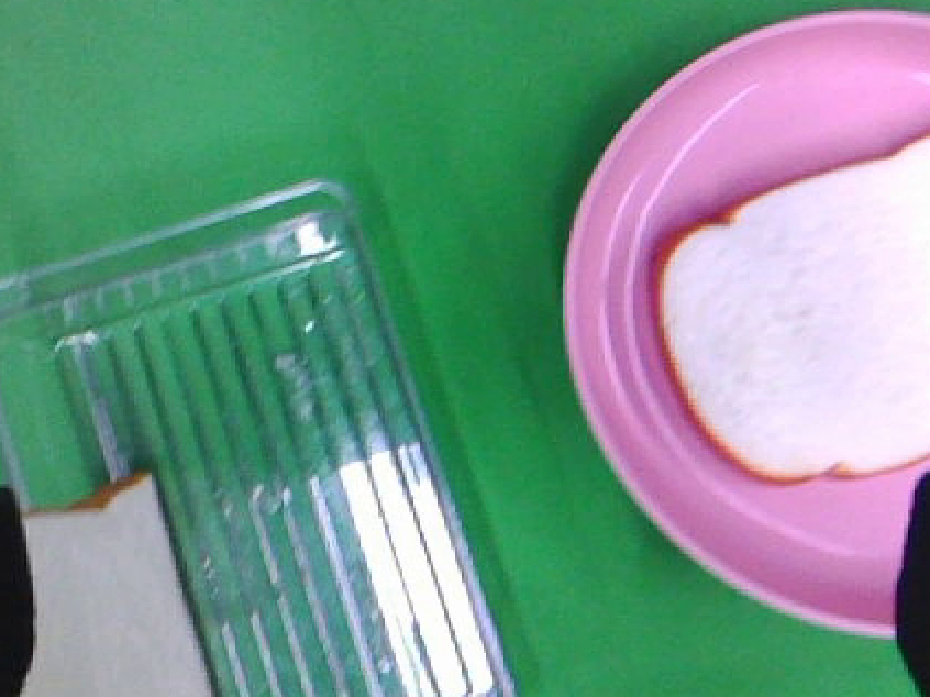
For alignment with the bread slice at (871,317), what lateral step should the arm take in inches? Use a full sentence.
To line the gripper up with the bread slice at (871,317), it needs to move 5.5 in right.
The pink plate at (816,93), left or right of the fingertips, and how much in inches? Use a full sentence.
Measured left/right from the fingertips, the pink plate sits 5.2 in right.
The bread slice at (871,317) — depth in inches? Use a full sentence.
Looking through the camera, the bread slice at (871,317) is about 14.4 in away.
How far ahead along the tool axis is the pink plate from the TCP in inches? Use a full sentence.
Projected onto the approach axis, the distance from the fingertips to the pink plate comes to 11.3 in.
